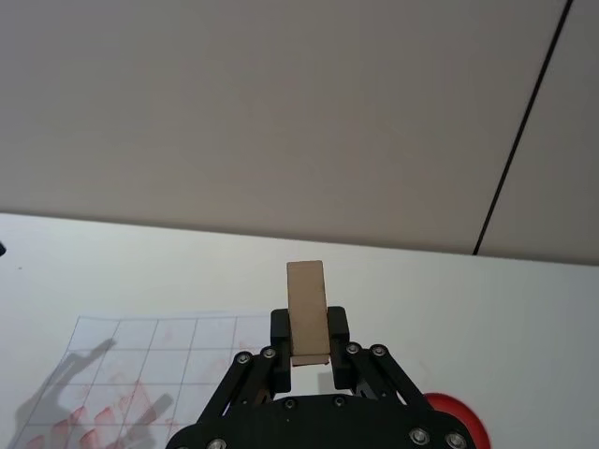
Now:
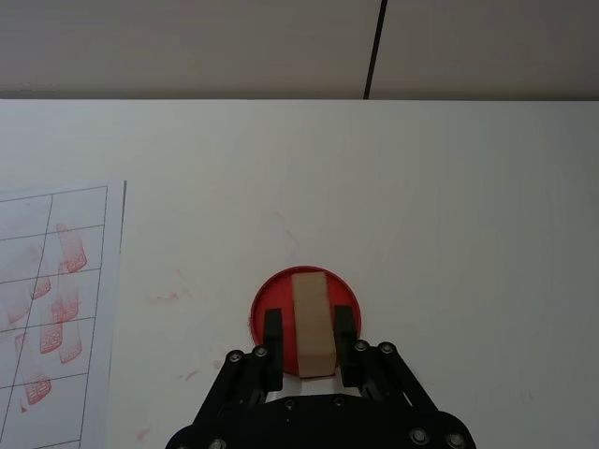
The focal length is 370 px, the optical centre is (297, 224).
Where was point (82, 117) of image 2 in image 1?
[250, 257]
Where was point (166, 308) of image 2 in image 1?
hidden
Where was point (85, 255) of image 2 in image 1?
hidden
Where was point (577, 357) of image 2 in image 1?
out of view
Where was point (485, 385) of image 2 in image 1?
out of view
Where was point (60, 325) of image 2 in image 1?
hidden
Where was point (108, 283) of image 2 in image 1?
hidden
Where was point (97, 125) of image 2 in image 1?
[260, 265]
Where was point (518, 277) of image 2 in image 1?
out of view
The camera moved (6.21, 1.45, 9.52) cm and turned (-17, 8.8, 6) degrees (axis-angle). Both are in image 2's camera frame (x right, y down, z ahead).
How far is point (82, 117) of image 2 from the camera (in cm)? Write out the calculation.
Same point in image 1: (250, 257)
Lens distortion: small
Without the rotation = (250, 257) rotated by (17, -8.8, -6) degrees = (187, 153)
Shift in x = 187 - 82 = 105 px
Pixels from centre = 187 - 297 = -110 px
Depth = (focal length * move right - pixels from centre * move ahead) / shift = (370 * 6.21 - (-110) * 9.52) / 105 = (2297.7 - (-1047.2)) / 105 = 3344.9 / 105 = 31.9 cm
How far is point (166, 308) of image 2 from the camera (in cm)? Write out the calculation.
Same point in image 1: hidden, so can't triangulate
Estimated depth ~ 23.9 cm
